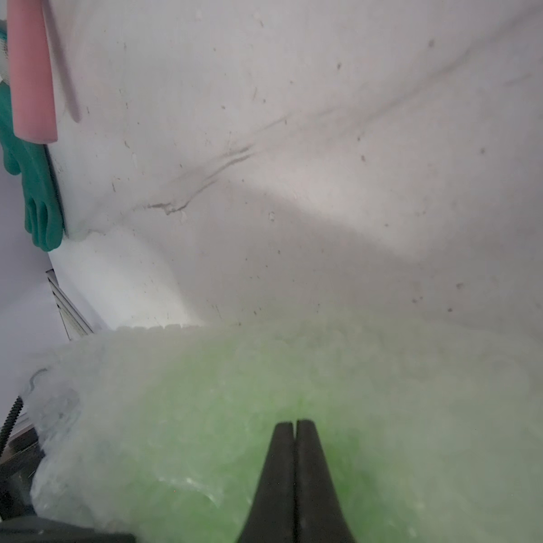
Operator: Which way does the teal glove need to move relative to the camera to reach the pink handle, farther or closer?
[a] farther
[b] closer
Robot: b
Operator: Which way, right or left, should the teal glove be shifted to be centred horizontally in the image?
[a] right
[b] left
Robot: a
Operator: Looking at this wrist camera image, in which direction, left or right, would the pink handle have to be shifted to sit in line with the gripper?
[a] right
[b] left
Robot: a
